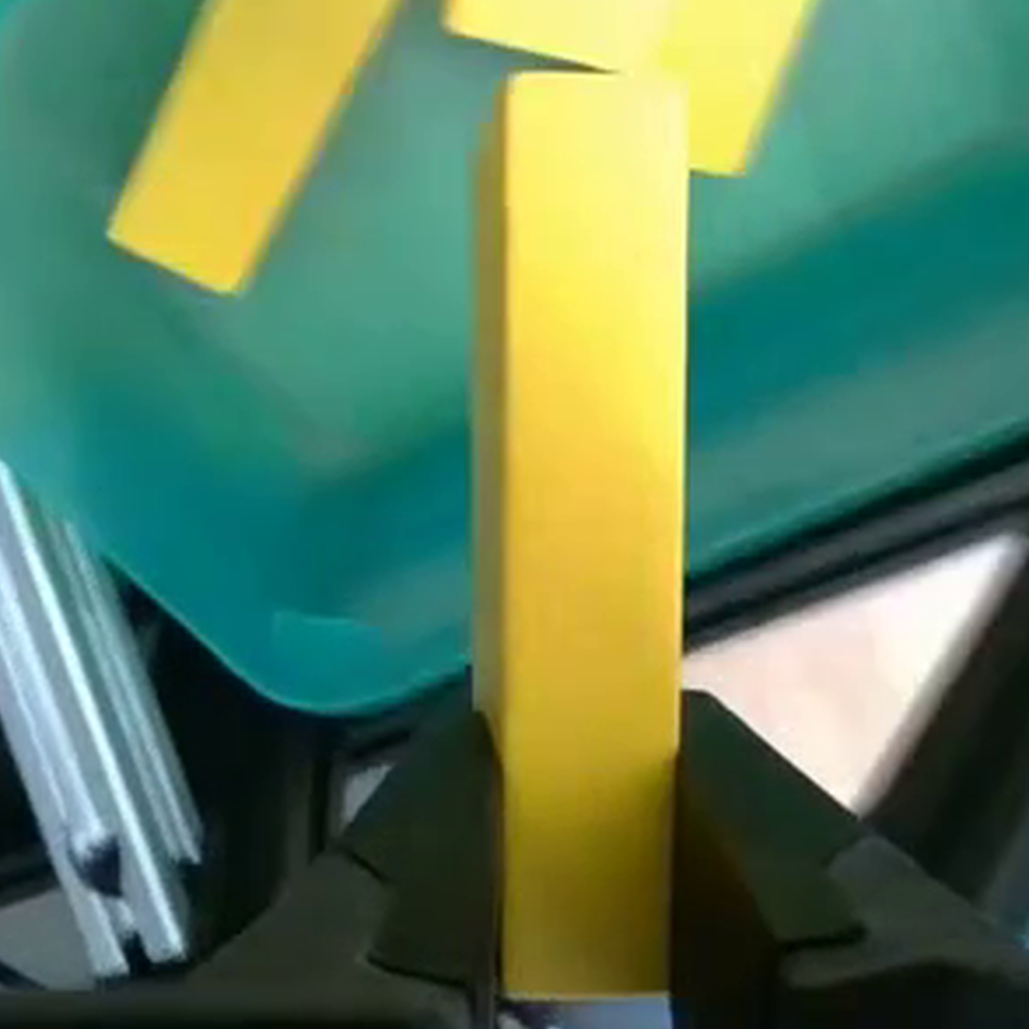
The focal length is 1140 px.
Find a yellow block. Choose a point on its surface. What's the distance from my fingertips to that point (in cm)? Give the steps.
Where the fingertips would meet: at (535, 756), depth ≈ 10.9 cm
Yellow block: at (586, 187), depth ≈ 8.7 cm
Forward = object depth - fingertip depth = 8.7 - 10.9 = -2.2 cm
Right of the fingertips ≈ 0.2 cm
Down from the fingertips ≈ -4.7 cm
Straight-line distance = √(forward² + right² + down²) = √((-2.2)² + 0.2² + (-4.7)²) = 5.2 cm
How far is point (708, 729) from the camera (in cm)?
9.5
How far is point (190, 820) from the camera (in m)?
0.216
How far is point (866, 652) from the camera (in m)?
0.302
